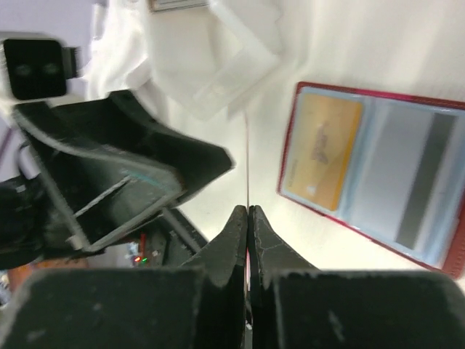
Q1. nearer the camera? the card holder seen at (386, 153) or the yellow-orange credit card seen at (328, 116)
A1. The card holder, it seems.

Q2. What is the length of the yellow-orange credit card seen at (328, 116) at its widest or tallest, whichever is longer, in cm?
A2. Somewhere around 8.5 cm.

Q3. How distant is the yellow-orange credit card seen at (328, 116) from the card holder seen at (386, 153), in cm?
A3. Roughly 5.5 cm.

